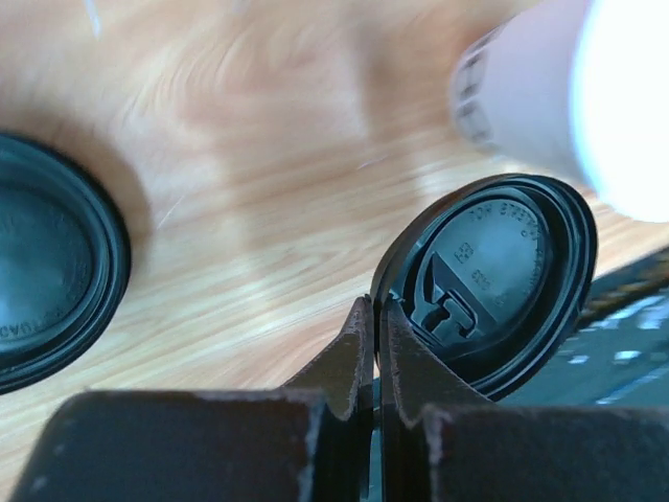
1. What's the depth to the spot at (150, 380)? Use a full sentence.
The estimated depth of the spot at (150, 380) from the camera is 0.230 metres.
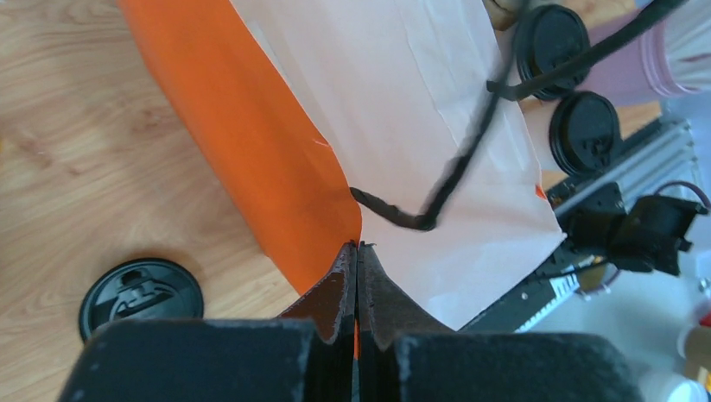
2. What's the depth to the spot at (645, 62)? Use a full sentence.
The estimated depth of the spot at (645, 62) from the camera is 0.372 metres.
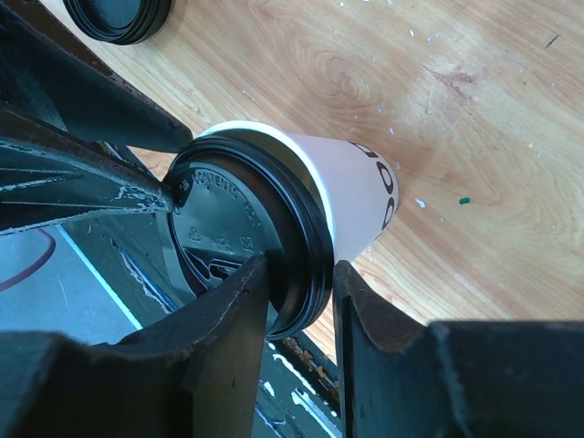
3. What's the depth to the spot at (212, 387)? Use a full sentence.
The estimated depth of the spot at (212, 387) from the camera is 0.076 metres.
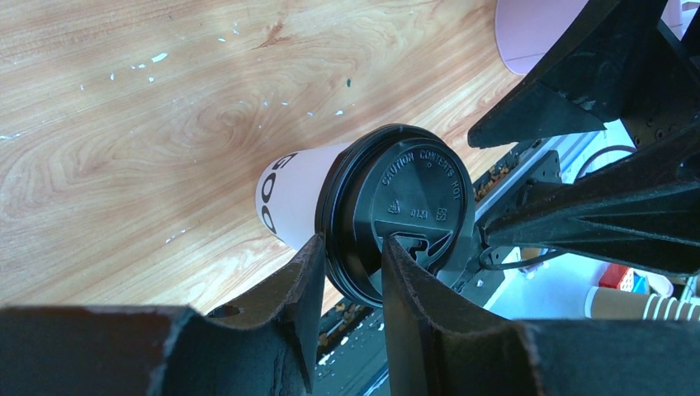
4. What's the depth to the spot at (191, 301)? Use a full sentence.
The estimated depth of the spot at (191, 301) from the camera is 0.222 metres.
